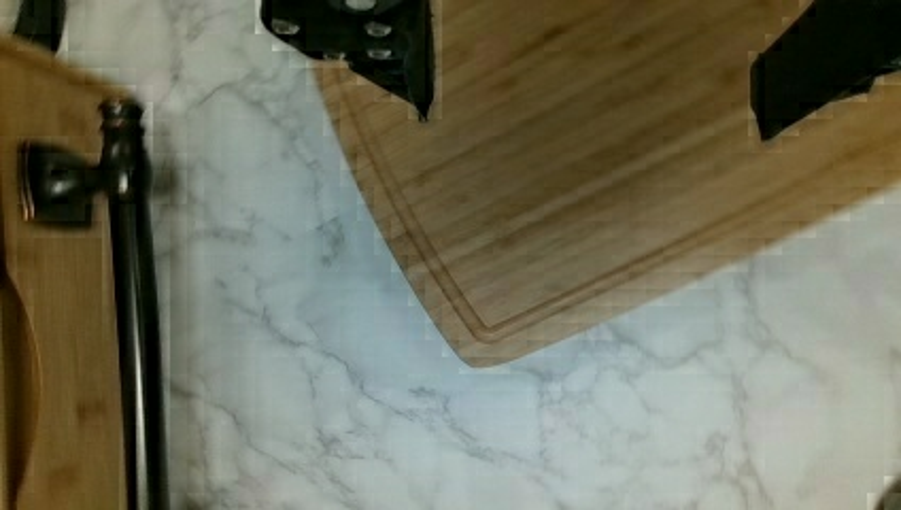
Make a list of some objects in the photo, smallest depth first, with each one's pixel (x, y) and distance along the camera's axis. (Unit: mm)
- wooden cutting board: [60, 406]; 366 mm
- wooden cutting board: [579, 164]; 394 mm

